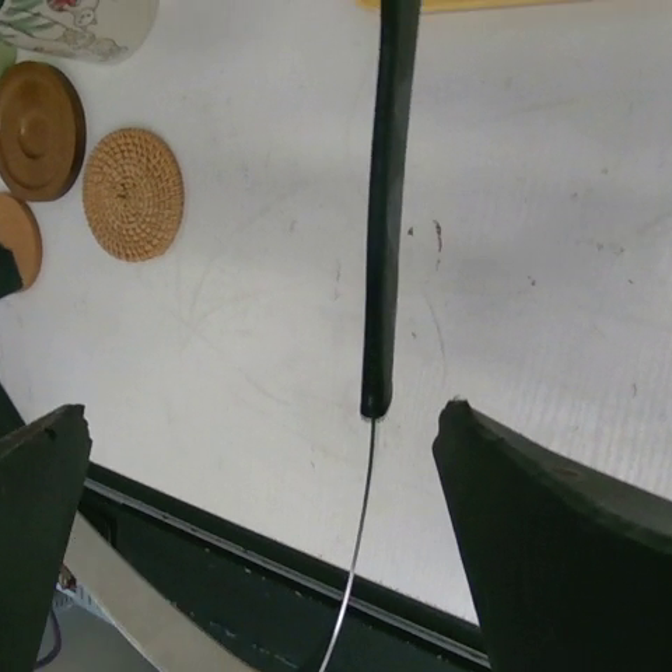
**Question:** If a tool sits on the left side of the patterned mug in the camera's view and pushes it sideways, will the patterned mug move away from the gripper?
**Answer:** no

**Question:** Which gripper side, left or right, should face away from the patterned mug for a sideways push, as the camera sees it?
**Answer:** right

